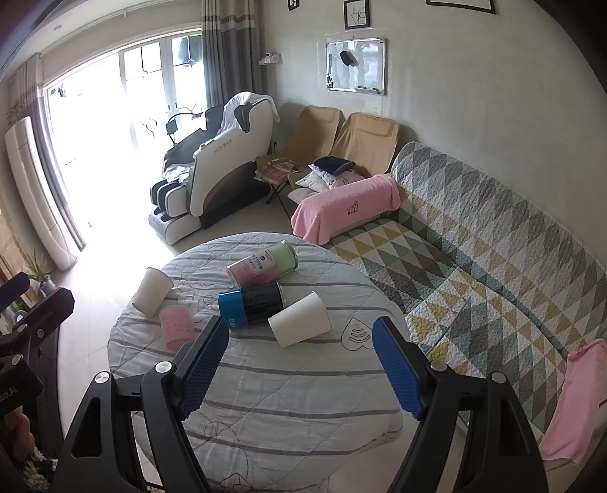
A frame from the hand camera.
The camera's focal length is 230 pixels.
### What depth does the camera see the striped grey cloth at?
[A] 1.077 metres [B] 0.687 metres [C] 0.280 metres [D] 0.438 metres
C

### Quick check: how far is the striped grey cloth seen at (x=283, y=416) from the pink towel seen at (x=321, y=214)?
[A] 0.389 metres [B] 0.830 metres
B

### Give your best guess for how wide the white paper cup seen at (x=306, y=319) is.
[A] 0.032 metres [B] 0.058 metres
B

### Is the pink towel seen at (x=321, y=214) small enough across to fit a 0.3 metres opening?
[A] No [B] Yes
B

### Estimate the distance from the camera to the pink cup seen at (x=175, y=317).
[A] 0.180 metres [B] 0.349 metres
B

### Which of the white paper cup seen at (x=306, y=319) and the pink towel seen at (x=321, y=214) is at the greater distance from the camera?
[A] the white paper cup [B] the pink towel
B

